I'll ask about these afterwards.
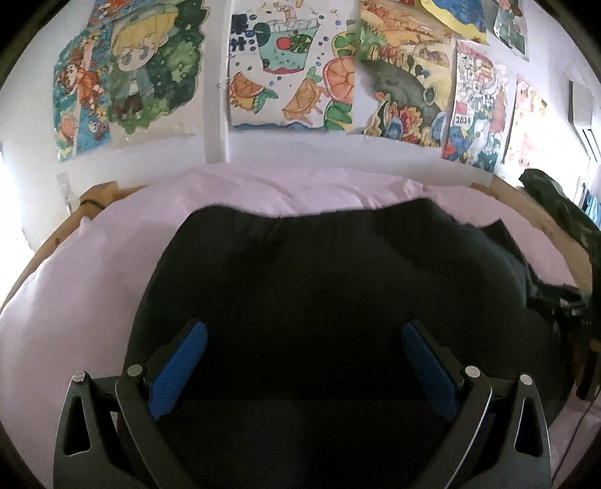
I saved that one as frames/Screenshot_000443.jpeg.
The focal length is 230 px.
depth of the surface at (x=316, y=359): 96 millimeters.
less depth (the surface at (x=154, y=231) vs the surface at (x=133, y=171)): The surface at (x=154, y=231).
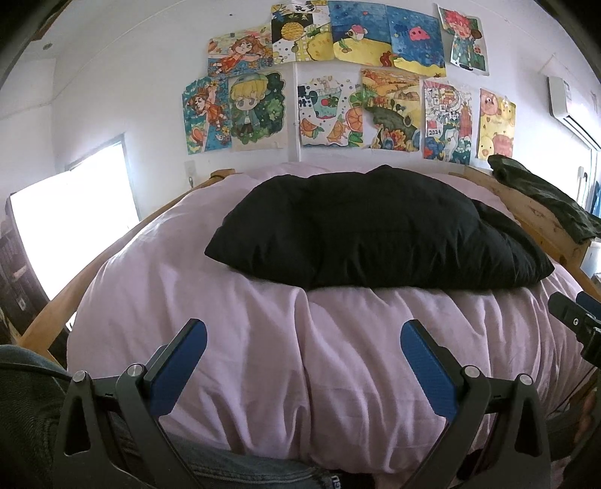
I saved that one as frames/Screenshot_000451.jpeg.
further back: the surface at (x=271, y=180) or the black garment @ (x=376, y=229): The surface at (x=271, y=180).
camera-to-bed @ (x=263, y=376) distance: 189 millimeters.
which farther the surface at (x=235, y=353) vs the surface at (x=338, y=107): The surface at (x=338, y=107).
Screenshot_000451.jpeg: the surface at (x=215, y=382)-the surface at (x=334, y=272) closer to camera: The surface at (x=215, y=382).
